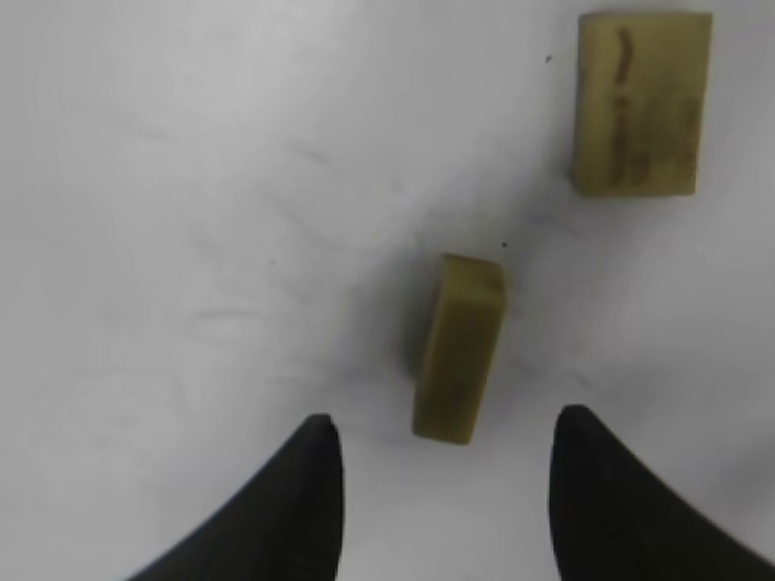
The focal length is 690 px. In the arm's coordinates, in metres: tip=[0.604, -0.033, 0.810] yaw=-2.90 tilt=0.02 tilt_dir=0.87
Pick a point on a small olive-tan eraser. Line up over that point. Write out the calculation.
Small olive-tan eraser: pixel (457, 348)
Spot straight below the gripper: (450, 406)
Gap right in the picture ≈ 0.001 m
Gap up in the picture ≈ 0.013 m
Picture right, in the arm's axes = (cos(yaw), sin(yaw)) = (cos(-2.90), sin(-2.90)) = (-0.971, -0.239)
Picture up, in the arm's axes = (-sin(yaw), cos(yaw)) = (0.239, -0.971)
Move = gap right · picture right + gap up · picture up = 0.001 · (-0.971, -0.239) + 0.013 · (0.239, -0.971) = (0.002, -0.013) m
Target = tip + move = (0.604, -0.033) + (0.002, -0.013) = (0.606, -0.046) m
Distance to move = √(0.002² + (-0.013)²) = 0.013 m
Lined up already (within 0.02 m)? 0.013 < 0.02, so yes
